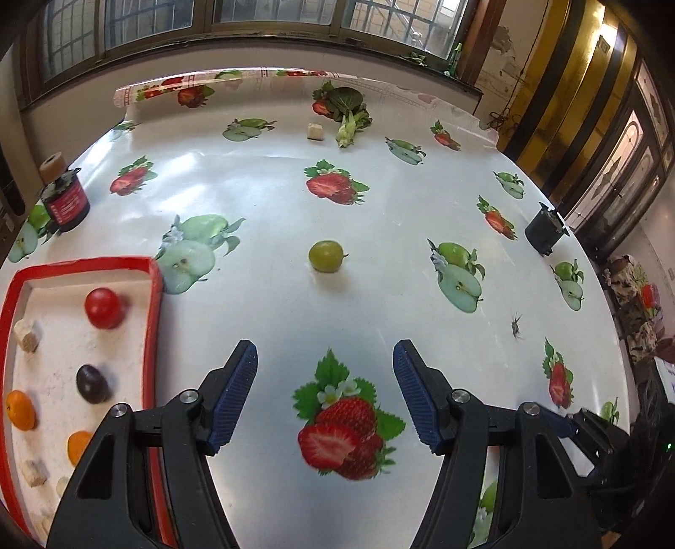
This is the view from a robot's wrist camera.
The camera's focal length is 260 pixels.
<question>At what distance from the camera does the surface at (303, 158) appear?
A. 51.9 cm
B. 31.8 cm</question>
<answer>B. 31.8 cm</answer>
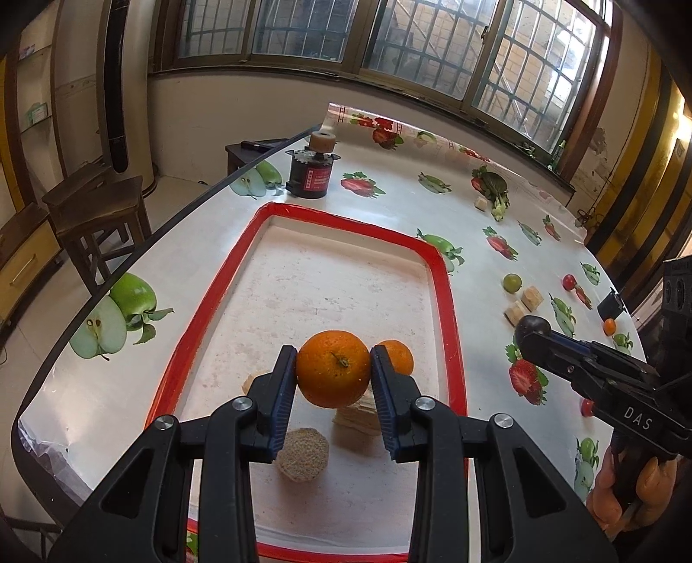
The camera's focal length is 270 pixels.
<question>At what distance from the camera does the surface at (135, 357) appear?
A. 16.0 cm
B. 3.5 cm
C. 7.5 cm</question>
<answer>A. 16.0 cm</answer>
